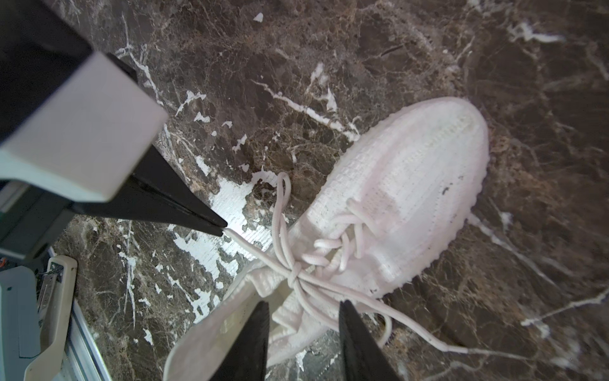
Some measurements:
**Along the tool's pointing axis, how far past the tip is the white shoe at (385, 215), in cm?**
Roughly 5.8 centimetres.

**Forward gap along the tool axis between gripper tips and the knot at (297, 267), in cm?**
Roughly 3.5 centimetres.

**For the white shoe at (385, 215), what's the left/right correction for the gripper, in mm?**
Right: 56 millimetres.

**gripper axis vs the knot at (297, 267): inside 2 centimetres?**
Yes.

